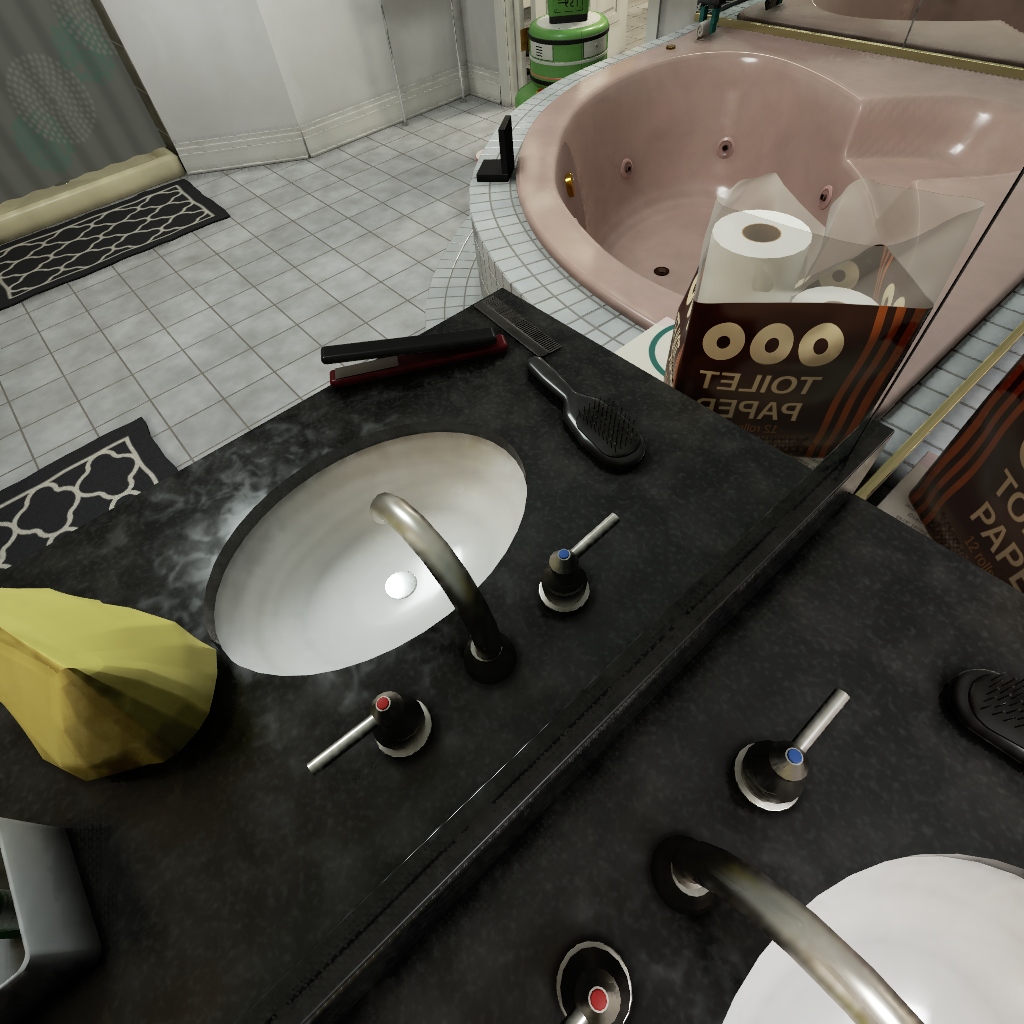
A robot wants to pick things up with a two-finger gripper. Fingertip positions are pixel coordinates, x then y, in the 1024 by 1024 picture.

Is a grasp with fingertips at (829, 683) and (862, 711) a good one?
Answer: No

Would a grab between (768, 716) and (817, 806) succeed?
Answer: Yes

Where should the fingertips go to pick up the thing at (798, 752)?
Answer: [[779, 720], [822, 779]]

